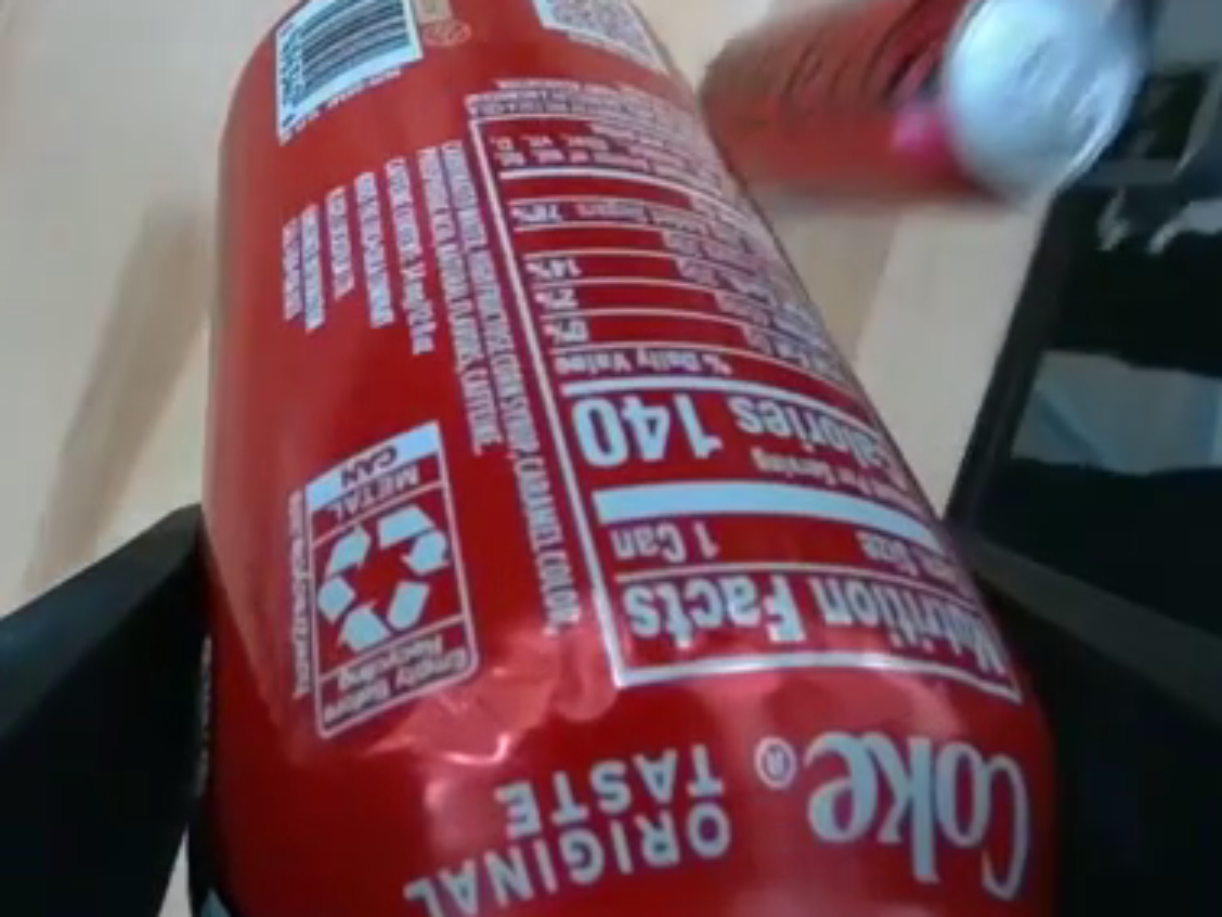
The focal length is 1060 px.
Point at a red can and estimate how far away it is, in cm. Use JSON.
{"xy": [625, 713], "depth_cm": 6.0}
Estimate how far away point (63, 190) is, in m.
0.309
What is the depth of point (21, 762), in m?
0.063
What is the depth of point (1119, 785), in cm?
7.2
